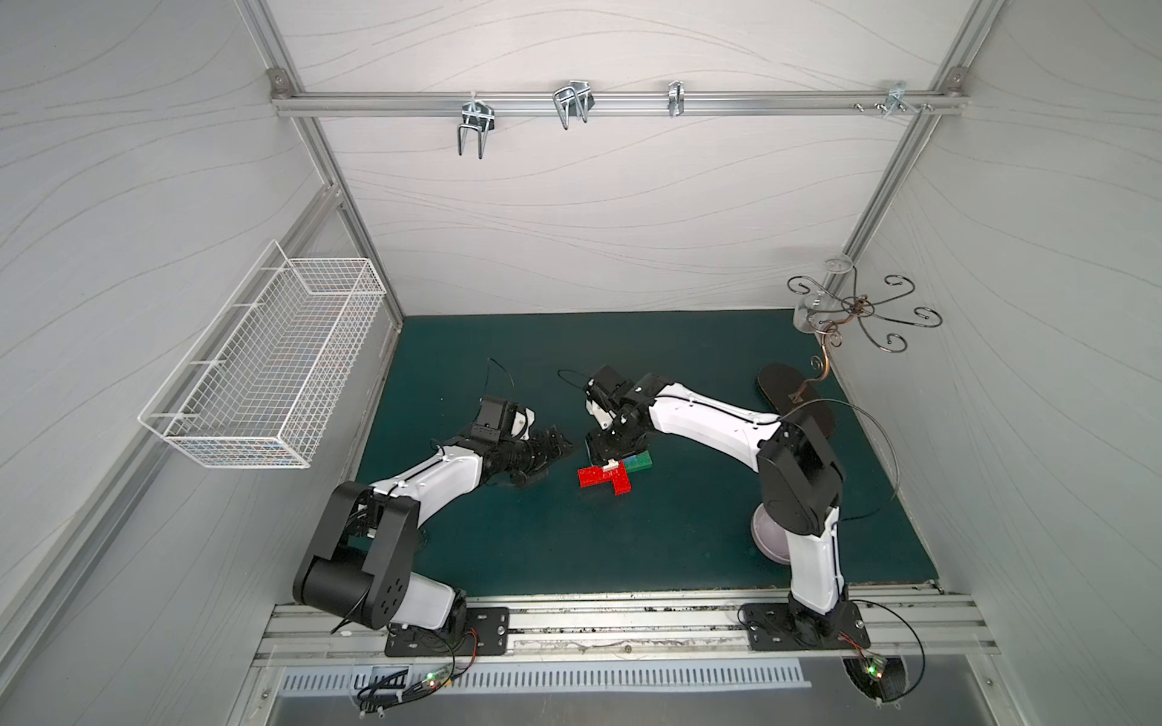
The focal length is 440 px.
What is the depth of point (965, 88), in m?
0.793
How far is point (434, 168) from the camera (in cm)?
93.9
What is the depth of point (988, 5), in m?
0.719
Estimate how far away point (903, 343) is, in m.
0.733
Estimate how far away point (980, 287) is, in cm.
76.2
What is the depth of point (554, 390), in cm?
84.0
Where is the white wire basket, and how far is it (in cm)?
(265, 379), 70.3 cm
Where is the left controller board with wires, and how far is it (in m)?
(375, 695), 0.709 m
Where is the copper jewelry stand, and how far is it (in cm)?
(800, 402), 104.1 cm
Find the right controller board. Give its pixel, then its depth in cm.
(883, 677), 73.5 cm
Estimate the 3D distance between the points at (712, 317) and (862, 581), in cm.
68.2
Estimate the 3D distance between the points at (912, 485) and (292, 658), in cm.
121.3
